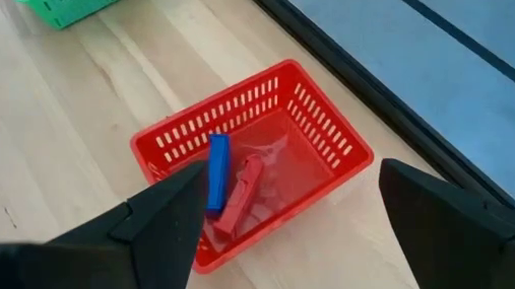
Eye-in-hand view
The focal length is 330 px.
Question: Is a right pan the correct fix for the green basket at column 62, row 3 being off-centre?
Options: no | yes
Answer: no

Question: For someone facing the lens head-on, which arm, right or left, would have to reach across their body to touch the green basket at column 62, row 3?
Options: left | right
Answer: left

